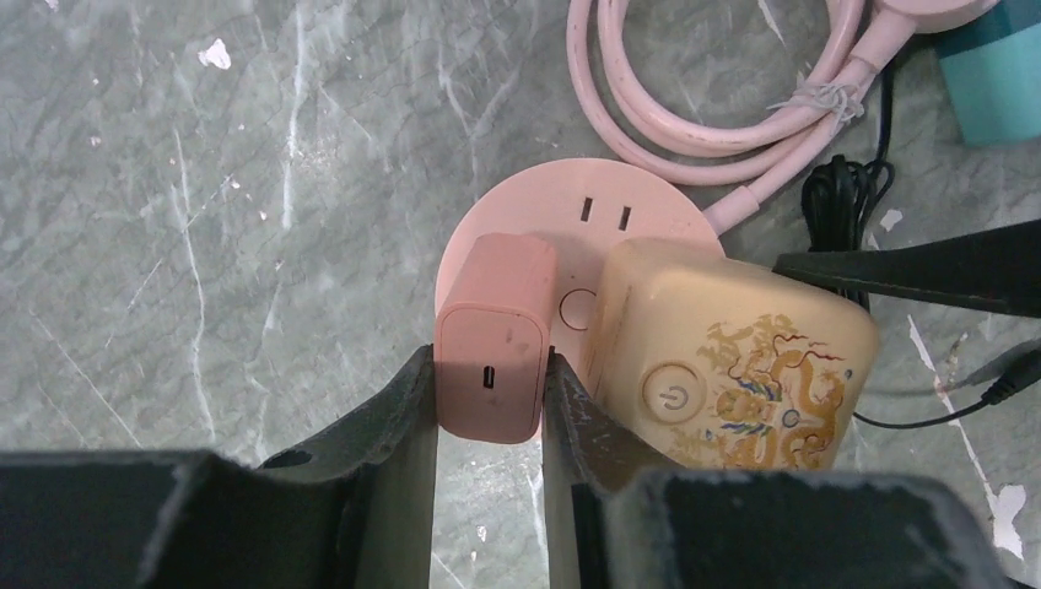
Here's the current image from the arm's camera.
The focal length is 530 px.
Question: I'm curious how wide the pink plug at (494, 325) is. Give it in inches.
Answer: about 1.1 in

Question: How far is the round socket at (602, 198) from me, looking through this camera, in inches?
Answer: about 7.0 in

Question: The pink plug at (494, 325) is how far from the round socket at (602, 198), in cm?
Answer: about 7.5 cm

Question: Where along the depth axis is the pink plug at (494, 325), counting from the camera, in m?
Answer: about 0.125 m

